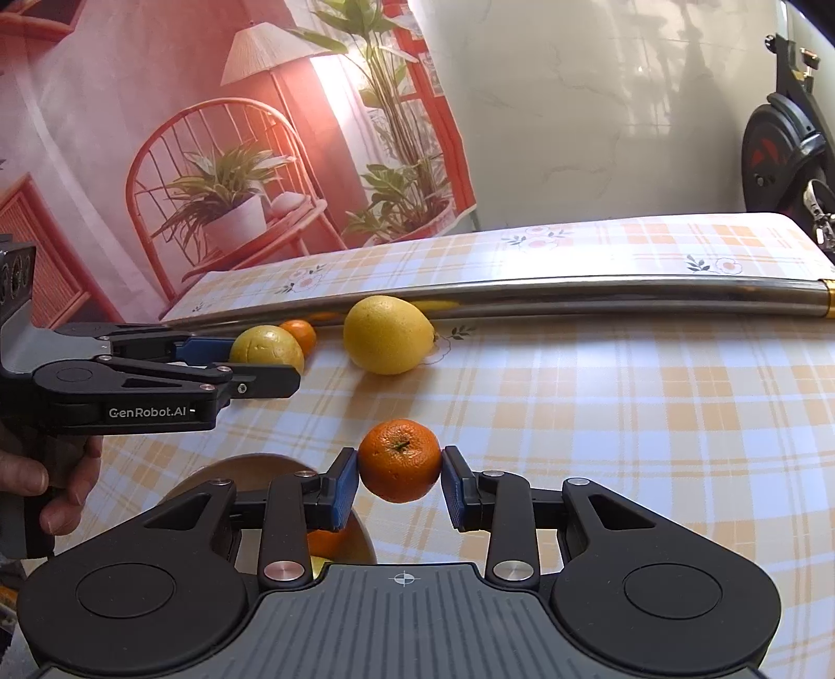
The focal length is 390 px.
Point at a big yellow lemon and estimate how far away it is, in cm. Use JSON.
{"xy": [386, 336], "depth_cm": 25.0}
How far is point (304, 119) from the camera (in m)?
0.729
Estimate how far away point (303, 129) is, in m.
0.740
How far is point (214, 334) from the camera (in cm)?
42.1
